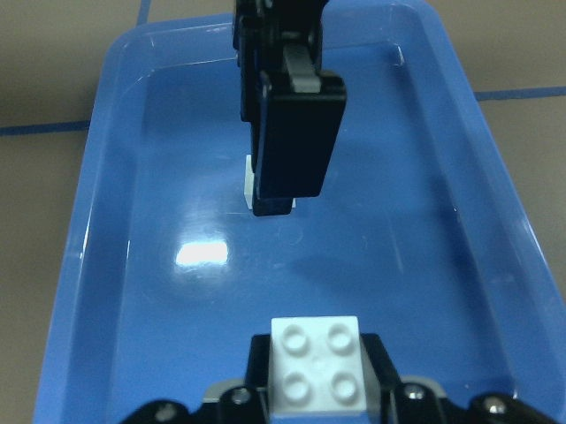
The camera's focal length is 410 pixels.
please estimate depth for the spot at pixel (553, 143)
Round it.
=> 29 cm
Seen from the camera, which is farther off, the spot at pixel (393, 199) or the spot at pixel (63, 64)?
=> The spot at pixel (63, 64)
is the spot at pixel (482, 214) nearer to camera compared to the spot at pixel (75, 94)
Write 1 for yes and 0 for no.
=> 1
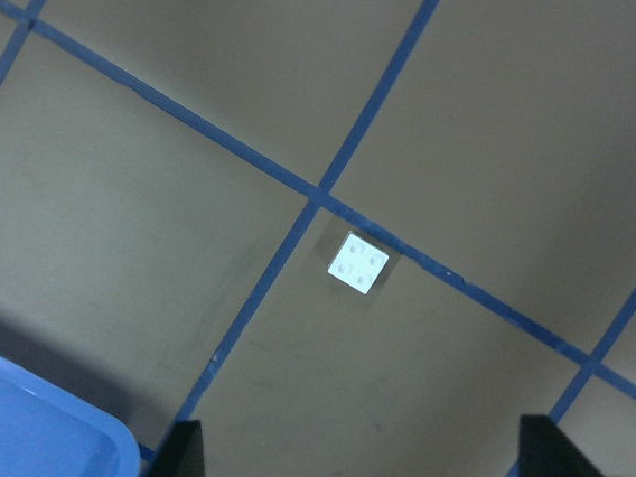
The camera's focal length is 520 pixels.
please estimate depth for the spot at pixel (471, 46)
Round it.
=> 36 cm
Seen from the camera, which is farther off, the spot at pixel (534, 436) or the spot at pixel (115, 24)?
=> The spot at pixel (115, 24)
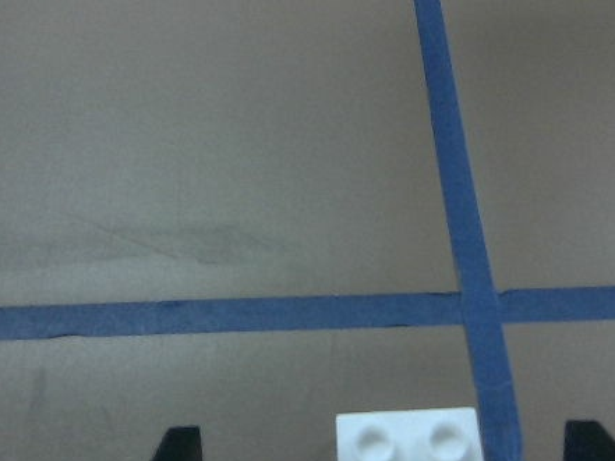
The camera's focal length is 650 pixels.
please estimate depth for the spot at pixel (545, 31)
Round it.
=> 23 cm
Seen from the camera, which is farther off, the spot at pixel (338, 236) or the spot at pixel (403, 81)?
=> The spot at pixel (403, 81)
